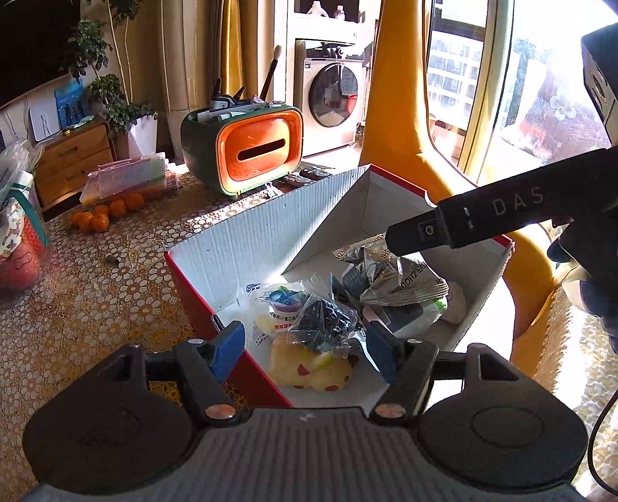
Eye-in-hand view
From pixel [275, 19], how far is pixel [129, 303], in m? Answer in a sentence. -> Taking depth into account, pixel [275, 19] and pixel [129, 303] are 1.548 meters apart.
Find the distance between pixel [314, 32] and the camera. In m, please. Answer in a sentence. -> The image puts pixel [314, 32] at a depth of 1.381 meters.
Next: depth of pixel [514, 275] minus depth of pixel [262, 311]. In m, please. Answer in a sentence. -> The additional distance from the camera to pixel [514, 275], beyond pixel [262, 311], is 0.370 meters.
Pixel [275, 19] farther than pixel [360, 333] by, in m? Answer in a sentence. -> Relative to pixel [360, 333], pixel [275, 19] is further back by 0.902 meters.
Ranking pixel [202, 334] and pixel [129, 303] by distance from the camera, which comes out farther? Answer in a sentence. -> Between pixel [202, 334] and pixel [129, 303], the more distant from the lens is pixel [129, 303].
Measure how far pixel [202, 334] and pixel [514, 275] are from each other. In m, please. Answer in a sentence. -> In the real scene, pixel [202, 334] and pixel [514, 275] are separated by 0.748 meters, point to point.
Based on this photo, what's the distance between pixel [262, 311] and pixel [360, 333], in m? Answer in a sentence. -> Taking depth into account, pixel [262, 311] and pixel [360, 333] are 0.088 meters apart.
